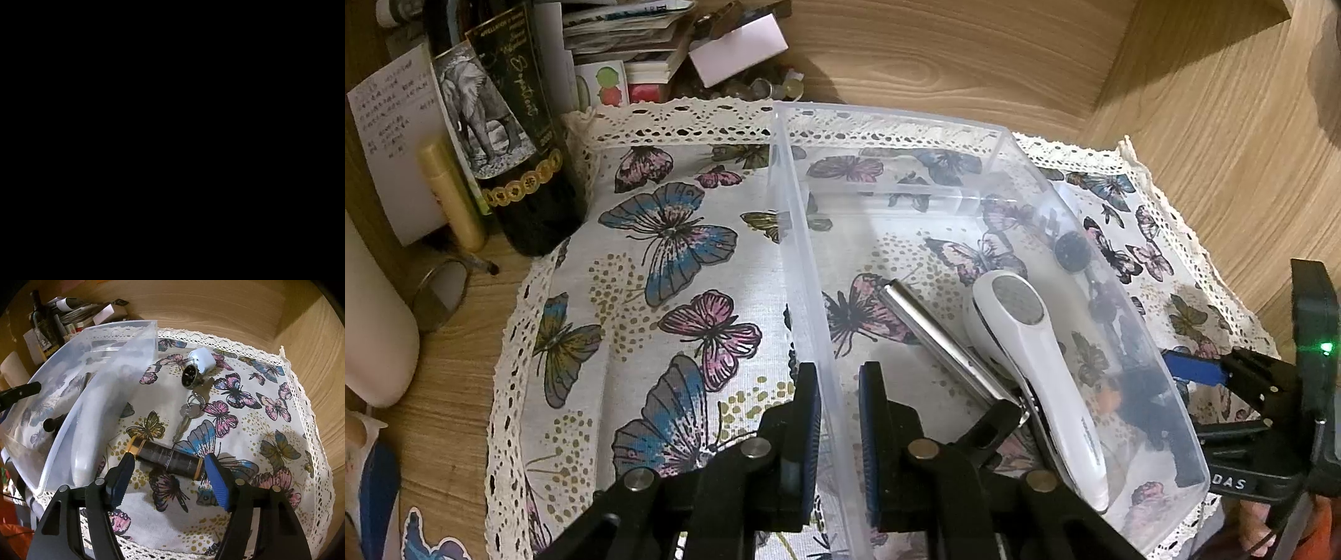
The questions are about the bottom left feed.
Question: how far away is the dark gold-banded tube at (167, 458) from the spot at pixel (182, 526)
Measure in cm.
Answer: Roughly 6.9 cm.

Question: depth of the spot at pixel (197, 469)
Measure in cm.
Answer: It's 11.8 cm away.

Question: How much distance separates the camera from the dark gold-banded tube at (167, 458) (cm)?
Answer: Estimated at 12.5 cm.

Question: Guess how far the spot at pixel (144, 494) is from the lens. Measure in cm.
Answer: Depth: 11.3 cm.

Question: How far into the scene is the spot at pixel (177, 416), counting from the camera (cm)?
Answer: 16.0 cm or so.

Question: Is the spot at pixel (86, 492) out past 3 cm from the camera?
Answer: yes

